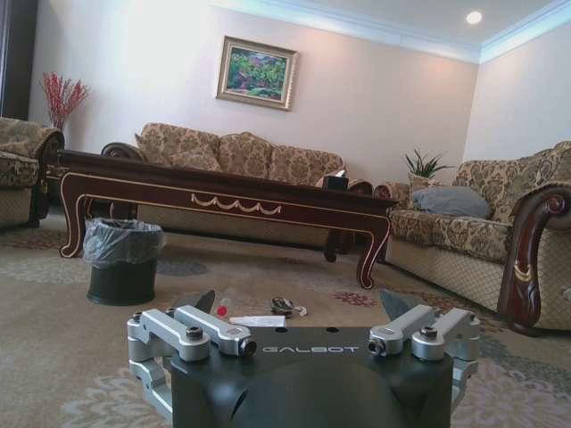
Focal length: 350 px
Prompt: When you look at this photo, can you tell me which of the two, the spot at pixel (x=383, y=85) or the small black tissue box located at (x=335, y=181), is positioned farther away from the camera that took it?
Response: spot at pixel (x=383, y=85)

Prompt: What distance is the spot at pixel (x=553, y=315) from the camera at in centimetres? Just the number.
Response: 143

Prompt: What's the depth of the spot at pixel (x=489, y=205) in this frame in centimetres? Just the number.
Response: 239

